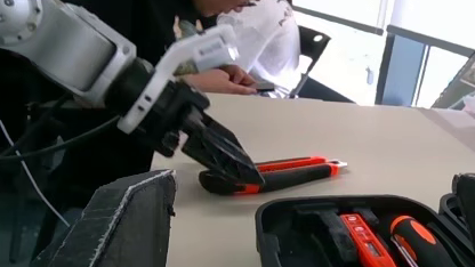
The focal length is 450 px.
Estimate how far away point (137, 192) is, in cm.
7.8
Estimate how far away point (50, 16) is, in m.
0.308
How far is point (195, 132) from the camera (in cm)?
36.4
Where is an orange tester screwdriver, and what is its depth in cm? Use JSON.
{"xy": [377, 260], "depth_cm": 28.9}
